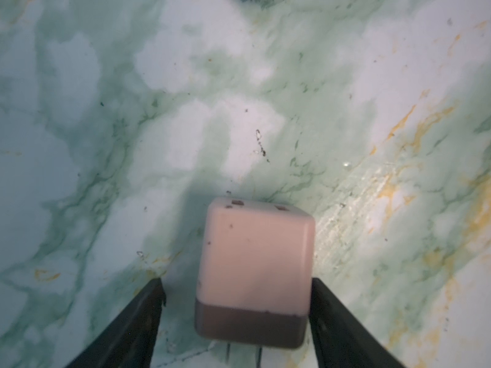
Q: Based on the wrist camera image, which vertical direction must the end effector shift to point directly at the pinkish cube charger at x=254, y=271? Up
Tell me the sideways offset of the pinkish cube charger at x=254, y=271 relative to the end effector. 0.8cm right
